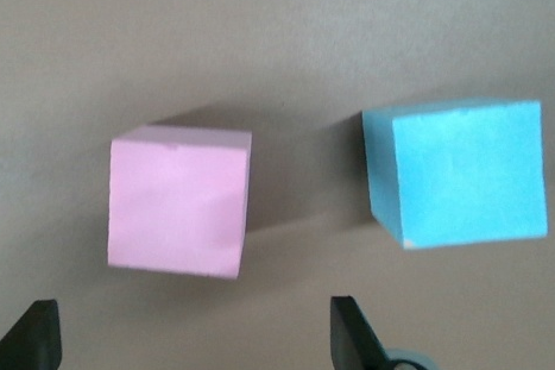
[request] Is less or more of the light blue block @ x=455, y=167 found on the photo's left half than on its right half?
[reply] less
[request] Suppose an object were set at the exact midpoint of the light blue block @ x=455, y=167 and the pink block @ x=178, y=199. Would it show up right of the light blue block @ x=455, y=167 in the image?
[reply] no
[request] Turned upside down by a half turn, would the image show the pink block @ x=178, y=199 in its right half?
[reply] yes
